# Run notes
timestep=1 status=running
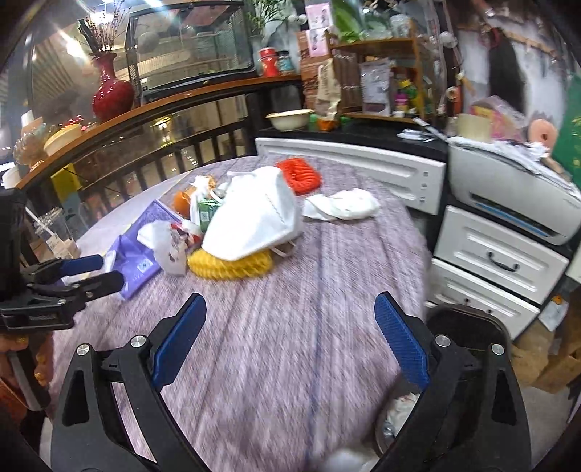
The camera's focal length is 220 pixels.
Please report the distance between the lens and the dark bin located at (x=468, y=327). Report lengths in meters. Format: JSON {"value_m": 0.306}
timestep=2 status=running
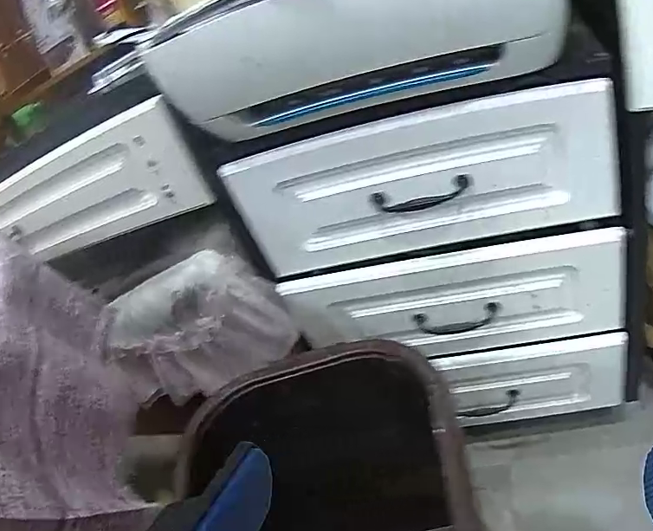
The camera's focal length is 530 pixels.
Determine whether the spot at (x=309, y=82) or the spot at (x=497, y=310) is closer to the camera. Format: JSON {"value": "spot at (x=309, y=82)"}
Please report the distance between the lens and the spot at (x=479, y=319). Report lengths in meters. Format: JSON {"value_m": 0.663}
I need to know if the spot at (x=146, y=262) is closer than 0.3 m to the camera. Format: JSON {"value": false}
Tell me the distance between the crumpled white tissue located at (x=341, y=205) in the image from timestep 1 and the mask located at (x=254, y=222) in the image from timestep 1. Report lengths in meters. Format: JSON {"value_m": 0.132}
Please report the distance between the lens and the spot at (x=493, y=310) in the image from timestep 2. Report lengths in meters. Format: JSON {"value_m": 0.651}
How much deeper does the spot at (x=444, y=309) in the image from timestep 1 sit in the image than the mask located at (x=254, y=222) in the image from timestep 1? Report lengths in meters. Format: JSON {"value_m": 0.101}
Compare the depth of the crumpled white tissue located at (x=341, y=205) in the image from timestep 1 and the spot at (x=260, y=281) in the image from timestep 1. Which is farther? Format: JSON {"value": "crumpled white tissue located at (x=341, y=205) in the image from timestep 1"}
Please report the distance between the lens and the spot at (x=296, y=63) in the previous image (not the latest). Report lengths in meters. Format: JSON {"value_m": 0.932}
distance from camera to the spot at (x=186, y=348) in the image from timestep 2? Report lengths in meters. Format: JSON {"value_m": 0.755}
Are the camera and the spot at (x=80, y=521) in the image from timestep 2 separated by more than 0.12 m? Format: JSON {"value": true}
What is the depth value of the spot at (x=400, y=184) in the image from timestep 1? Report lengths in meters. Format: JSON {"value_m": 0.558}
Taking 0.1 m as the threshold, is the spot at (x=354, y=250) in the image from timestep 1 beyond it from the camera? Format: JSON {"value": true}
